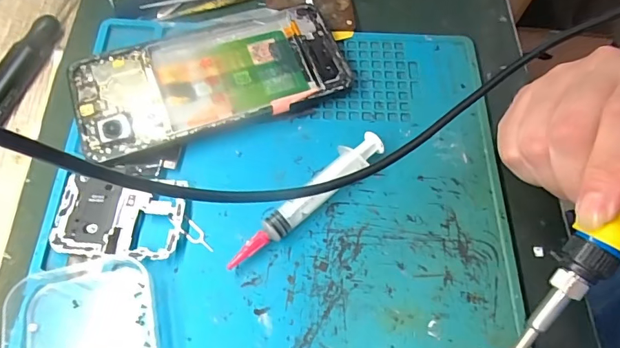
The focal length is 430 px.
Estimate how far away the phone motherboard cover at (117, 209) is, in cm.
22.7
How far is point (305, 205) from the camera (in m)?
0.226
